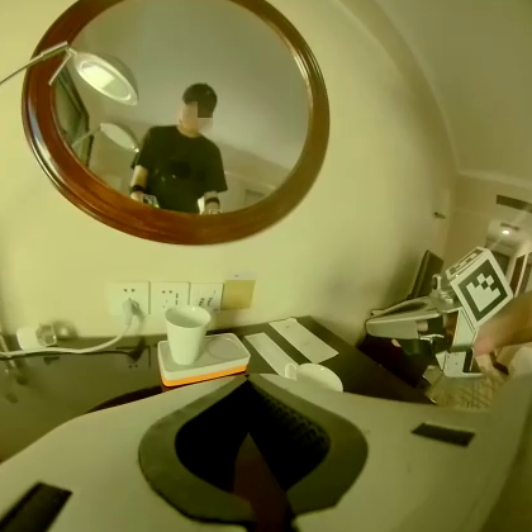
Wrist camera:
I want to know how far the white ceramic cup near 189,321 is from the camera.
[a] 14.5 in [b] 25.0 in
a

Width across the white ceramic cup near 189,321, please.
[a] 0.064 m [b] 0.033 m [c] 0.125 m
a

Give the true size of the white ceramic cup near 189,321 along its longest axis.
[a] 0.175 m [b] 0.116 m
b

